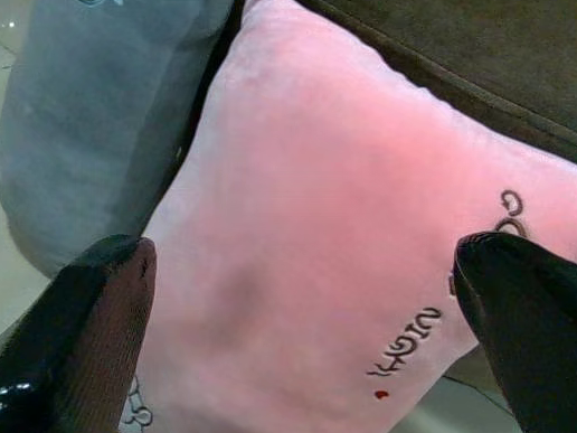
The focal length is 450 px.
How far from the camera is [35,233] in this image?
48.5 cm

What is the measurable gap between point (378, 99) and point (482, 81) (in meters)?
0.097

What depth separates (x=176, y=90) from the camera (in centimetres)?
41.7

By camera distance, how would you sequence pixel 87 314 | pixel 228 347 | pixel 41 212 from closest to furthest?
pixel 87 314 < pixel 228 347 < pixel 41 212

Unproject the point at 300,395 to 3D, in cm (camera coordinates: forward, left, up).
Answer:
(29.2, -0.7, -11.3)

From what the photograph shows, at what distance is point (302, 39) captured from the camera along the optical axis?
0.290 metres

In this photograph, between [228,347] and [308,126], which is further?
[228,347]

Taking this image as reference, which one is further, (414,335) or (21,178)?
(21,178)

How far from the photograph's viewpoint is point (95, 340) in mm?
68

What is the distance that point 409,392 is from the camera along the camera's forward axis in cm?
29.1

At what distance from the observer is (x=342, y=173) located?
0.259 m

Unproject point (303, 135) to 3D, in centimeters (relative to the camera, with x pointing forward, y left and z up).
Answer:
(26.9, -0.8, 4.7)

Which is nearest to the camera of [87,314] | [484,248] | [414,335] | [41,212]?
[87,314]

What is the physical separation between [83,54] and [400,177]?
0.300m

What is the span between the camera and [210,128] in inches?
12.37

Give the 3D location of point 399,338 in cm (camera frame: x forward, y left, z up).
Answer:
(26.4, -6.3, -6.9)

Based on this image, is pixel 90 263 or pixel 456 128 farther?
pixel 456 128

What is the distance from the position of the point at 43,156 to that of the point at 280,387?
1.092ft

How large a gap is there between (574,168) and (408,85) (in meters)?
0.105

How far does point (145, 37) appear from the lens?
37.3 cm

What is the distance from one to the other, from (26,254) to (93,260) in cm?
52.1

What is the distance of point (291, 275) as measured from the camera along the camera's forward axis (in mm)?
273

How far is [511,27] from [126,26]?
0.290 metres
